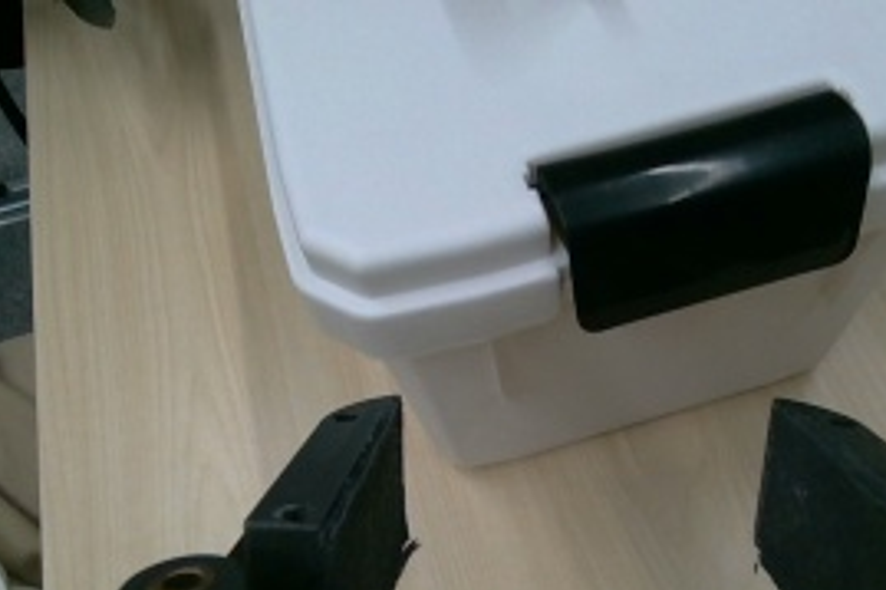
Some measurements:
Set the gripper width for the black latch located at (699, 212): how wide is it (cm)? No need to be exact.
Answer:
I'd estimate 4 centimeters.
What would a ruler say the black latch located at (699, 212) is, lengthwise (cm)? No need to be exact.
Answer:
I'd put the black latch located at (699, 212) at 7 centimeters.
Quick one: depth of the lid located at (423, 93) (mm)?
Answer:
Depth: 159 millimeters.
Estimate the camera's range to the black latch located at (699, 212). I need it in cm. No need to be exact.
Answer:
The depth is 14 centimeters.
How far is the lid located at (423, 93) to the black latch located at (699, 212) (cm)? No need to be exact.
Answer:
That's roughly 7 centimeters.
